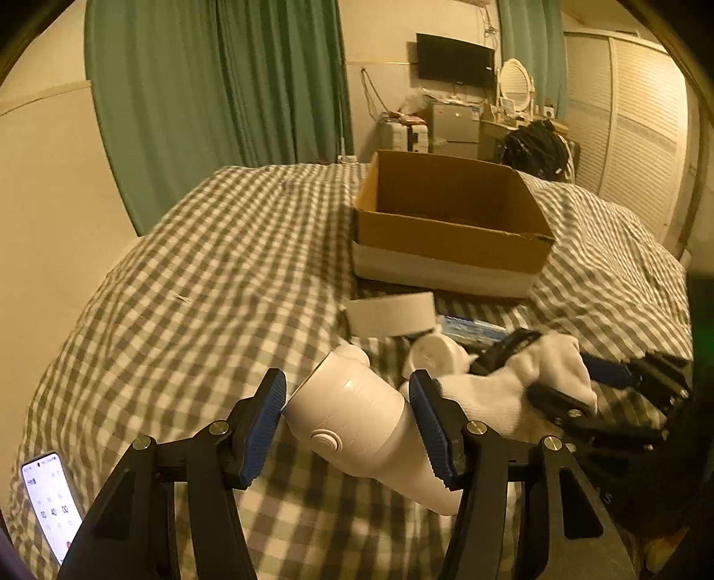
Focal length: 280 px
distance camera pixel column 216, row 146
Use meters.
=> 1.350 m
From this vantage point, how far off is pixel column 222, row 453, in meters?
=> 0.063 m
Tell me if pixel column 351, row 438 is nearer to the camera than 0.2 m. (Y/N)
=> Y
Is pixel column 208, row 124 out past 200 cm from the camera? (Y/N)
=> N
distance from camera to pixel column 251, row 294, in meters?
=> 0.231 m
